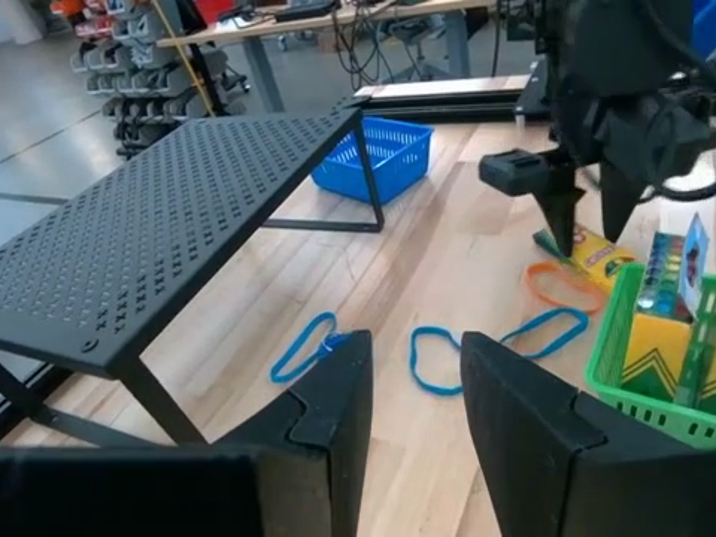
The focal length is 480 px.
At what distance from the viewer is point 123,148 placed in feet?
11.084

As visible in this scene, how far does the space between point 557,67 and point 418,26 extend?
2.936m

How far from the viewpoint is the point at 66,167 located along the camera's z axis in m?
3.547

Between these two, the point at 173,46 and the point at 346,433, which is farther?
the point at 173,46

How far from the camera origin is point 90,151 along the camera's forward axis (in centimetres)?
366.8

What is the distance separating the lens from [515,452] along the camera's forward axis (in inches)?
2.94

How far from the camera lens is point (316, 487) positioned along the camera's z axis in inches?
2.14

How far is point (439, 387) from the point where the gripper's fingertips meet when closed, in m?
0.255

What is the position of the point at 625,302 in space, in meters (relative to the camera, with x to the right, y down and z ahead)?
(0.170, 0.021, 0.299)

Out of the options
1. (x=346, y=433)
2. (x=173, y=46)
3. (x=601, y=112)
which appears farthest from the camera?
(x=173, y=46)

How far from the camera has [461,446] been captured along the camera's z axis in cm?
31.0

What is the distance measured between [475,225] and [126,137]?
3371 millimetres

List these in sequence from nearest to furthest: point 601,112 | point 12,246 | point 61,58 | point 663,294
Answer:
1. point 663,294
2. point 601,112
3. point 12,246
4. point 61,58

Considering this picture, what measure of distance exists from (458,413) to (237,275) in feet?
0.989

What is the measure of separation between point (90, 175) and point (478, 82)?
3.252 m

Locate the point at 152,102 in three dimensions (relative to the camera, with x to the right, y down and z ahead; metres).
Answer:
(-1.247, -1.012, 2.979)

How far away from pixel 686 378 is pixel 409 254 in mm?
276

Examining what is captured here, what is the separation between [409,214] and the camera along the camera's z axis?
54.7cm

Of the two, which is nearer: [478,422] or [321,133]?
[478,422]

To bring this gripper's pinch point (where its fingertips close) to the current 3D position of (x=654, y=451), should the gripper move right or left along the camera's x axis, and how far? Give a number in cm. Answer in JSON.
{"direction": "right", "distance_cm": 2.2}

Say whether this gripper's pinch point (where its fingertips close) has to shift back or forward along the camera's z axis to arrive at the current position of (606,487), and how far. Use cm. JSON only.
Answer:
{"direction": "back", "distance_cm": 5.8}

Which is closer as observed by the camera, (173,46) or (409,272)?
(409,272)

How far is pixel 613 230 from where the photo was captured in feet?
1.294

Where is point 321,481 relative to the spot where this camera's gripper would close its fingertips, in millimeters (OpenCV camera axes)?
(-18, 5, -53)

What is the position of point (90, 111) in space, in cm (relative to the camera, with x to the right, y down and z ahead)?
(-226.4, -133.1, 414.8)

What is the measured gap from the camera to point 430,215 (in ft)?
1.751

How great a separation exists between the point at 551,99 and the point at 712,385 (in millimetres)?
228
